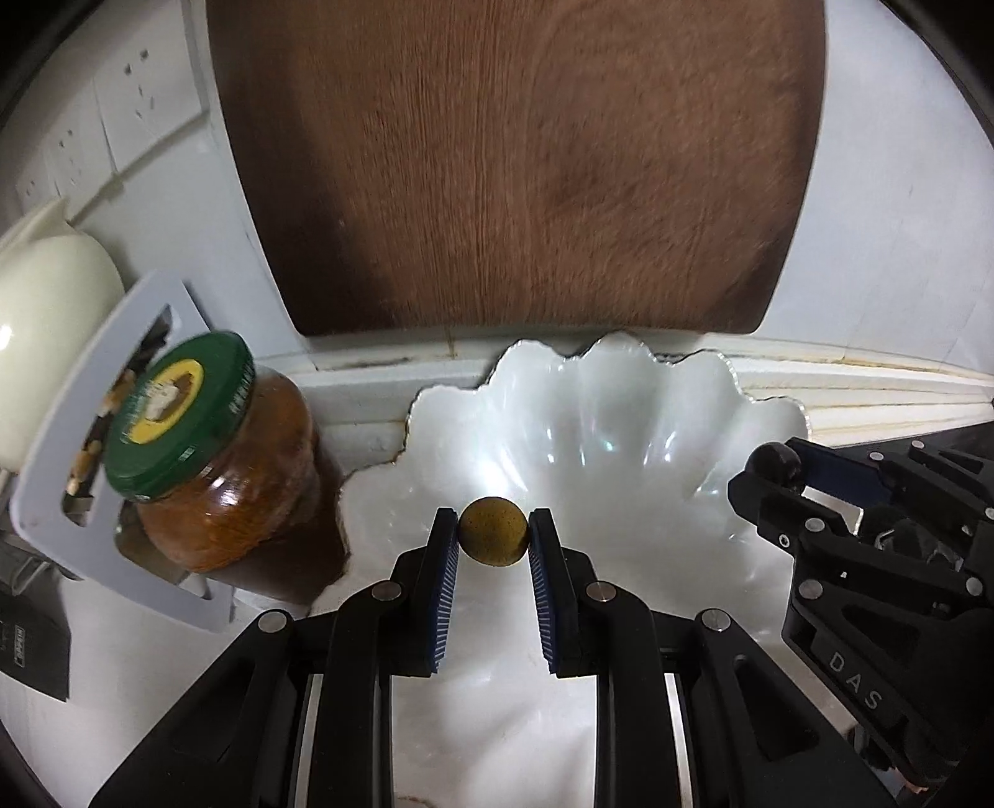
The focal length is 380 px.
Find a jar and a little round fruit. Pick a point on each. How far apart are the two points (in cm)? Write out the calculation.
Jar: pixel (217, 472), depth ≈ 10.9 cm
Little round fruit: pixel (493, 532), depth ≈ 10.8 cm
Gap in the image plane ≈ 9.9 cm
Depth gap = 10.9 − 10.8 = 0.1 cm
Total distance = √(gap in the image plane² + depth gap²) = √(9.9² + 0.1²) = 9.9 cm
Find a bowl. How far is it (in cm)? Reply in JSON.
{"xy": [653, 423], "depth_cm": 22.9}
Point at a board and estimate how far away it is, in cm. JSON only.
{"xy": [515, 162], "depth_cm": 12.6}
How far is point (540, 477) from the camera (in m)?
0.225
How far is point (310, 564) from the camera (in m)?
0.155
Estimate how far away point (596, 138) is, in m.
0.115
